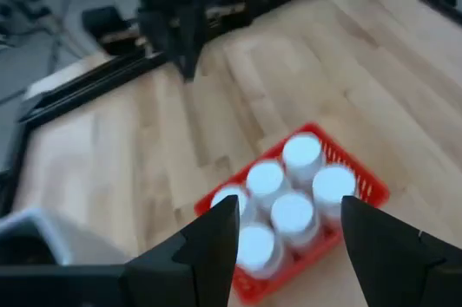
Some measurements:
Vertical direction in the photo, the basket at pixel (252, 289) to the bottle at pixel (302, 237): up.
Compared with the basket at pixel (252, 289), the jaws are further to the right in the image.
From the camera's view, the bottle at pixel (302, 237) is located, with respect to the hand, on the right.
